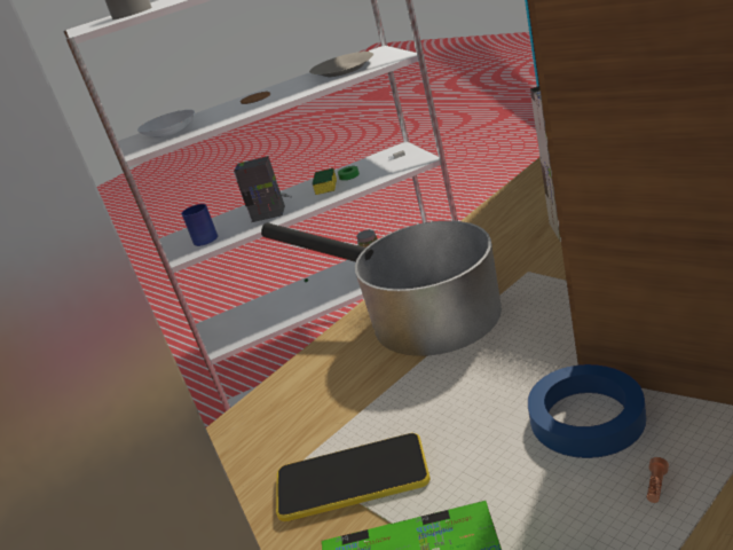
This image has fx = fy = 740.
What is the distance between the camera and the phone at column 351, row 477 (cm)? Format: JSON -> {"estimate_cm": 72.6}
Guess how far the pot at column 419, row 265 is from the lens. Answer in cm. Format: JSON -> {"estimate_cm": 100.6}
Distance of the bolt at column 656, row 478 from the lens (cm)? Format: JSON -> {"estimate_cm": 63.2}
depth from camera for the point at column 552, row 233
Answer in cm. Format: JSON -> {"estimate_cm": 107.3}
